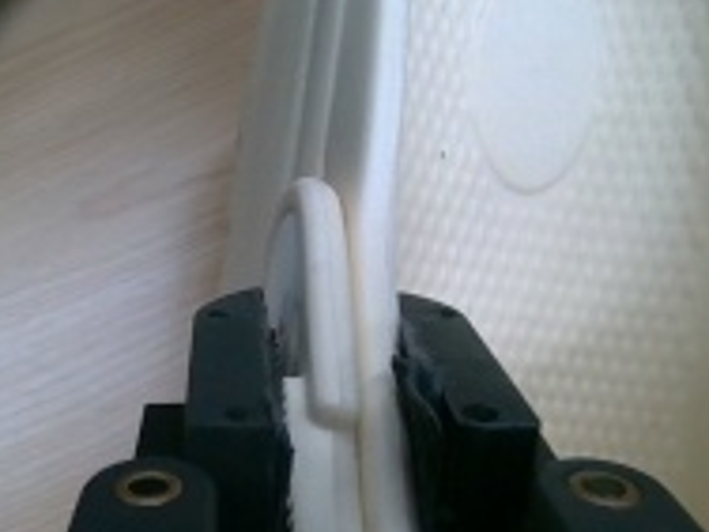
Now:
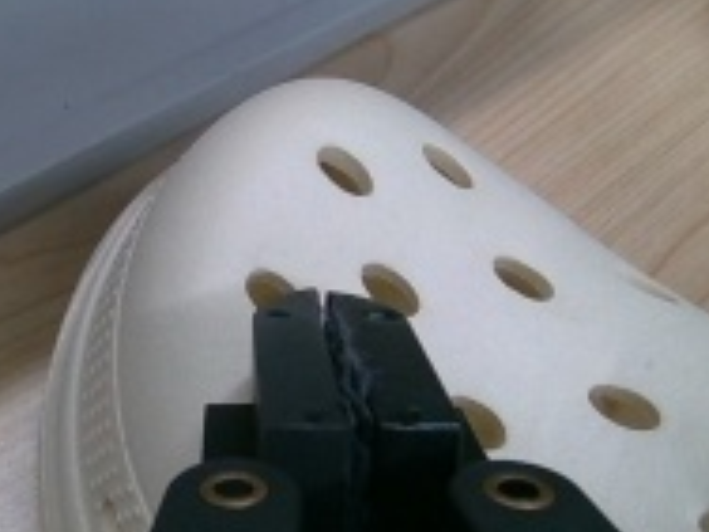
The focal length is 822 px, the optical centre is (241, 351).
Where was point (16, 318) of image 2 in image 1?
hidden
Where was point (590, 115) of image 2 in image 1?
out of view
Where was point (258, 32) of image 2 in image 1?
out of view
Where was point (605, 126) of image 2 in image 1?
out of view
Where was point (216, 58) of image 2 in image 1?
out of view
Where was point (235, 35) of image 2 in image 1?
out of view
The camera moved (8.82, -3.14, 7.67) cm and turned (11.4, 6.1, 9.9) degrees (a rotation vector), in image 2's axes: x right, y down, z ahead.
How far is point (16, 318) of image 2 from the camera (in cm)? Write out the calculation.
Same point in image 1: hidden, so can't triangulate
Depth: about 17.3 cm
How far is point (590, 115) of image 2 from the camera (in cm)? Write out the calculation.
Same point in image 1: out of view, so can't triangulate
Depth: about 23.3 cm
